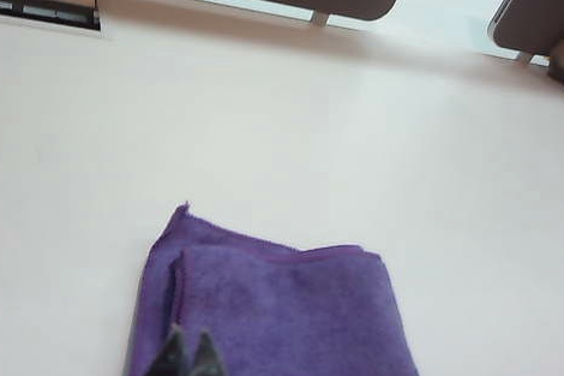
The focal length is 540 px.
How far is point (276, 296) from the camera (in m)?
0.324
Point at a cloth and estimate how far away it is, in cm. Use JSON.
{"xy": [281, 327], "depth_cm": 30.8}
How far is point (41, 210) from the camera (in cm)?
34.0
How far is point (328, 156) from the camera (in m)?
0.494
